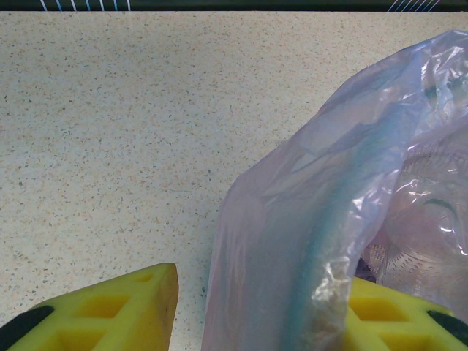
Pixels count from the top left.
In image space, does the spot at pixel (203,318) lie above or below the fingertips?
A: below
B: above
A
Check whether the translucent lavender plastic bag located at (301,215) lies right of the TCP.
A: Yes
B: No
A
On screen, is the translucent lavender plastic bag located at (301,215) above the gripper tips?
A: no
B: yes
B
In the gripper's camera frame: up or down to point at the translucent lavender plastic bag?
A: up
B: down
A
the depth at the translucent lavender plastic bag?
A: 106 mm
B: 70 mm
B
